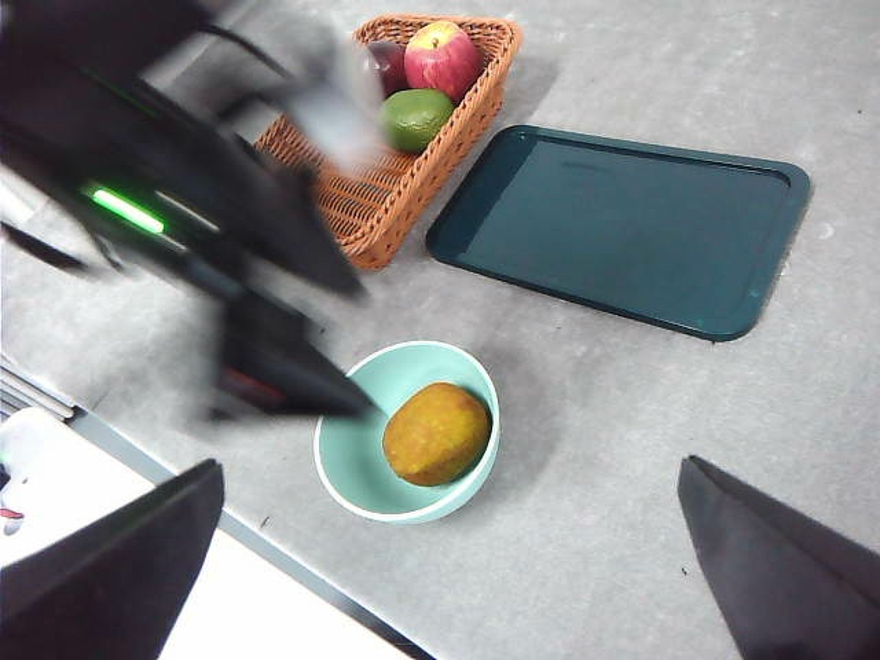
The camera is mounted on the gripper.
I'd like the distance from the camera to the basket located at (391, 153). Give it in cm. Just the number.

60.8

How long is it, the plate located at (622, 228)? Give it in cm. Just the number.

27.0

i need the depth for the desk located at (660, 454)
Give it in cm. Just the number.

38.2

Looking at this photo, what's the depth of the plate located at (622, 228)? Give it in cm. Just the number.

48.1

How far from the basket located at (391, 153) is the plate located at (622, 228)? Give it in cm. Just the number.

24.8

